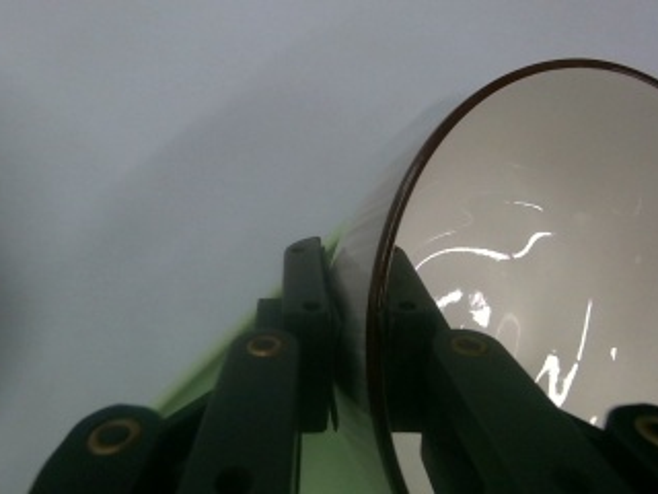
How far off is the surface at <89, 305> from the surface at <142, 79>? Roughly is fine.
3 in

How far off is the surface at <564, 287> from the surface at <560, 89>? Roughly is fine.
3 in

How far off is the surface at <184, 159> from the surface at <535, 357>? Roughly is fine.
6 in

